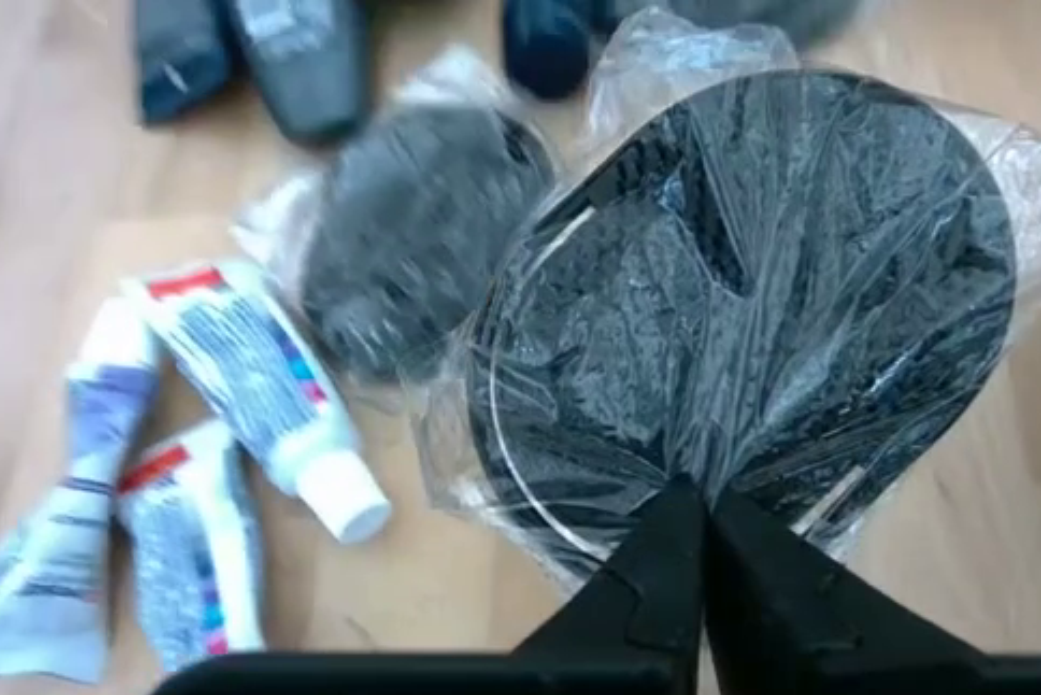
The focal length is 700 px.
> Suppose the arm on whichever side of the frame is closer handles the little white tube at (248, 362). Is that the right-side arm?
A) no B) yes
A) no
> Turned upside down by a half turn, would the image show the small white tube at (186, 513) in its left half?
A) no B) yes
A) no
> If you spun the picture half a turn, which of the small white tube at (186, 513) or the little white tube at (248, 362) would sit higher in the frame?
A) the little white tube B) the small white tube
B) the small white tube
